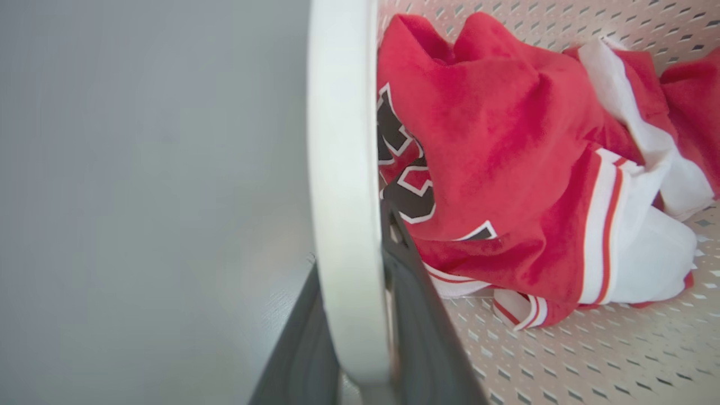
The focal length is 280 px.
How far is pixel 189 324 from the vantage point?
270 mm

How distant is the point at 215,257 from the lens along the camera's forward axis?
0.908 ft

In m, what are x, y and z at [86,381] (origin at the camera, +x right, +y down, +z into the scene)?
(-0.259, 0.181, 0.241)

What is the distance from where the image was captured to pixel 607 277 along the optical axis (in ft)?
0.45

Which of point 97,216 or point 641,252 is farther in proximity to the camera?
point 97,216

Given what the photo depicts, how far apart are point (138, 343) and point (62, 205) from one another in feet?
0.52

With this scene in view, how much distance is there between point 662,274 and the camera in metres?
0.15

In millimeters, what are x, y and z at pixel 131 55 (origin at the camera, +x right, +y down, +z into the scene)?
(-232, -139, 269)

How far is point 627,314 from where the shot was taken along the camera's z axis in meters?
0.16

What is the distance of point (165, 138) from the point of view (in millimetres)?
273

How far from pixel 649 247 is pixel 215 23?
0.40 meters

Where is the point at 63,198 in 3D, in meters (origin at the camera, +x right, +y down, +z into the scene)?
(-0.300, 0.007, 0.263)

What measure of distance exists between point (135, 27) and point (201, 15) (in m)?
0.07

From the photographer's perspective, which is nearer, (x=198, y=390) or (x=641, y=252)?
(x=641, y=252)

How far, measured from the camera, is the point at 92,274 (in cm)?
26.3

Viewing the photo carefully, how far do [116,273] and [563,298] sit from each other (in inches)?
14.69

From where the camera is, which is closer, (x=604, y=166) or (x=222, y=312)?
(x=604, y=166)

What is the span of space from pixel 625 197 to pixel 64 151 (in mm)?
454

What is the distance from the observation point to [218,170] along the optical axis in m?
0.28

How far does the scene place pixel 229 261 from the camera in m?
0.28

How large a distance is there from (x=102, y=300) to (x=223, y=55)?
0.28 m
